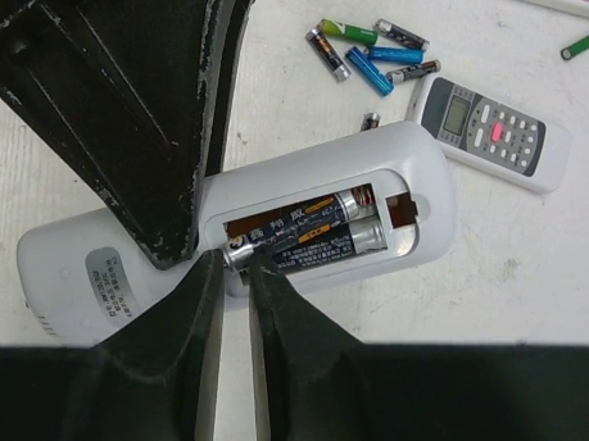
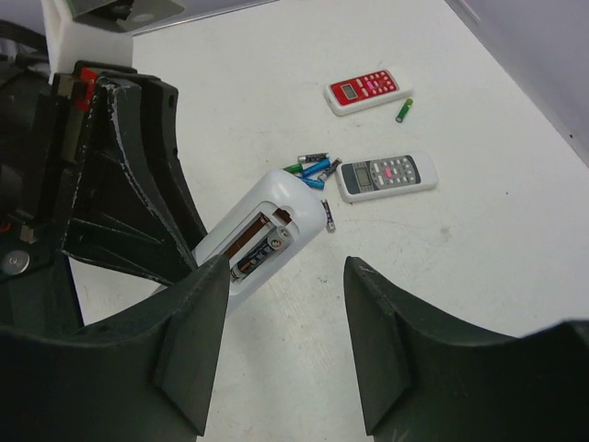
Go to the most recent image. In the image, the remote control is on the right.
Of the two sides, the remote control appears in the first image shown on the right.
